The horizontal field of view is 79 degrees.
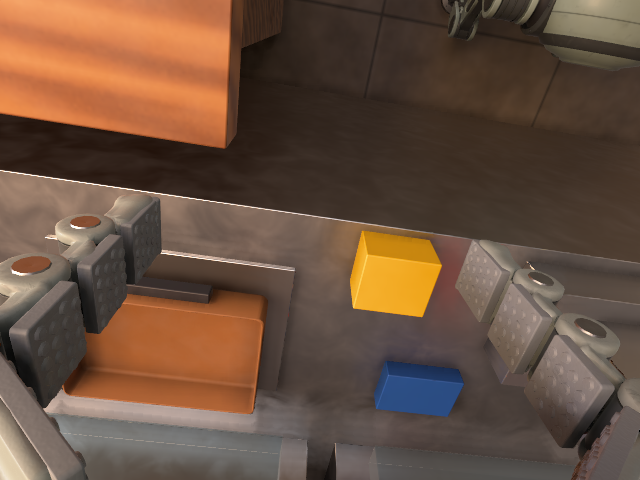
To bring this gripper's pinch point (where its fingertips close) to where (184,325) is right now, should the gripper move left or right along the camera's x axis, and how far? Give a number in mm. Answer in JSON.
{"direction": "left", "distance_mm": 185}

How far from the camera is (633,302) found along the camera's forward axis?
0.467m

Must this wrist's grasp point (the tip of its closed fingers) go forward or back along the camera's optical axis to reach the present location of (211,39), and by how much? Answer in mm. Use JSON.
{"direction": "forward", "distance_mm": 150}

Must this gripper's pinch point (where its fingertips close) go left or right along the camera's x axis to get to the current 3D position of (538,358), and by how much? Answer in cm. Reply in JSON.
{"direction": "right", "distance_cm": 6.5}

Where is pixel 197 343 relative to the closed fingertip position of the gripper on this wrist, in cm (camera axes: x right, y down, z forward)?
(-17.3, 14.5, 40.2)

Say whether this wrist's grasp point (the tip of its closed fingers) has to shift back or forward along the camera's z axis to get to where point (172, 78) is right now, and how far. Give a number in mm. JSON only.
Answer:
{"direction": "forward", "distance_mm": 164}

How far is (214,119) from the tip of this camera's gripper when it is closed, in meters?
0.225

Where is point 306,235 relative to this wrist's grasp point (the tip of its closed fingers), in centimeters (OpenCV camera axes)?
(-1.7, -0.7, 35.0)

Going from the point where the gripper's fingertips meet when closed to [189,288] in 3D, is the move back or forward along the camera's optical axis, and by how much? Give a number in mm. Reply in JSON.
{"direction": "forward", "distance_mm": 324}

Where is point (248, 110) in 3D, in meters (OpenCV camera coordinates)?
(-0.166, -0.300, 0.905)

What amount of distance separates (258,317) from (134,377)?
0.250 m

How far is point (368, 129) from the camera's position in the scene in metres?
0.935

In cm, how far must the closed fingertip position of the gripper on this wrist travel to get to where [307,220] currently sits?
34.1

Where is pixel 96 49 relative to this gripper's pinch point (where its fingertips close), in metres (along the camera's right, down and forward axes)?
(-0.173, -0.150, 0.153)

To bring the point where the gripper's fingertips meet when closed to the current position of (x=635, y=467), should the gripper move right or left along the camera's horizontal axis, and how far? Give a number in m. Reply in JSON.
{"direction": "right", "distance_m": 0.057}

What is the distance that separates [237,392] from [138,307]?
0.192 meters

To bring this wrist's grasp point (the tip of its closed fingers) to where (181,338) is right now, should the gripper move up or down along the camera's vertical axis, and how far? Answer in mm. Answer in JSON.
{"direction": "down", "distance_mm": 136}

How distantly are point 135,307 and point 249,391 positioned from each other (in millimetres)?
208

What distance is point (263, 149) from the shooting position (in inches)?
26.65

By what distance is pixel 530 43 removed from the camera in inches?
48.80
